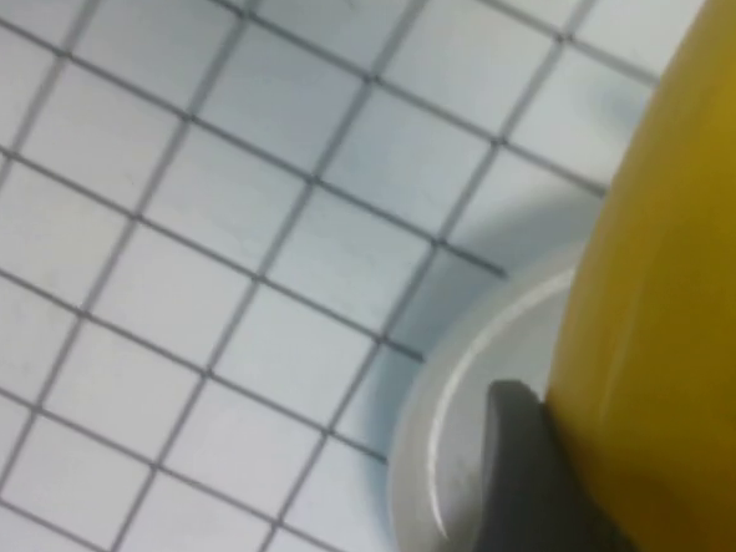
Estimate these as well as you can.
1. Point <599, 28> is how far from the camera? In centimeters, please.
24.9 centimeters
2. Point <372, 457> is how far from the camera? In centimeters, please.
26.4 centimeters
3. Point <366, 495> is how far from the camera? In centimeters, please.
26.5 centimeters
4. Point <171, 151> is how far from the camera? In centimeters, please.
26.2 centimeters
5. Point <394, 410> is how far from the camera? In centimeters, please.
26.2 centimeters
